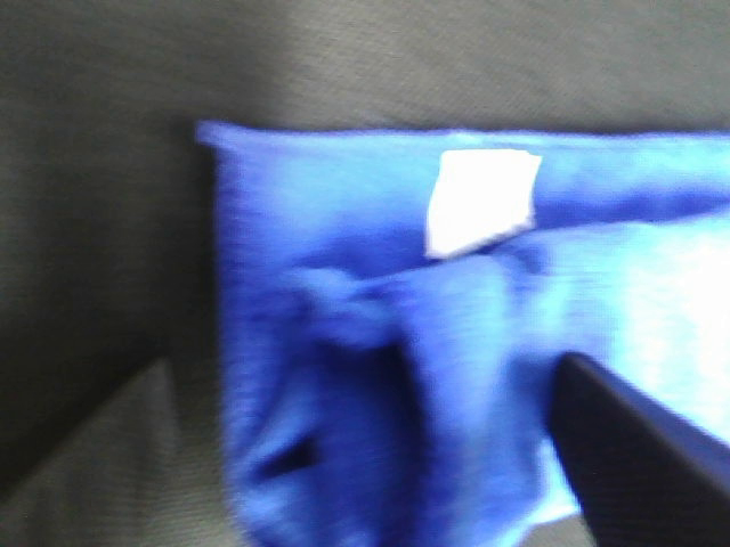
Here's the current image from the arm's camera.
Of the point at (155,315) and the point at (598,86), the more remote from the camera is the point at (598,86).
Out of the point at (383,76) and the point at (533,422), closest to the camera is the point at (533,422).
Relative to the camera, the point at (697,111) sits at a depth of 183 mm.
